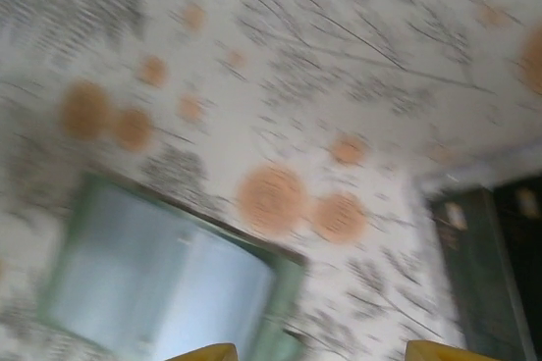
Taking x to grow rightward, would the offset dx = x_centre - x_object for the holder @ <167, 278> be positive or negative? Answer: positive
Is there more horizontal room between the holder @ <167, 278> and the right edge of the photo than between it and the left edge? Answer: yes
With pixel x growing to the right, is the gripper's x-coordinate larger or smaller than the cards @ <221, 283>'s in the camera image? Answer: larger
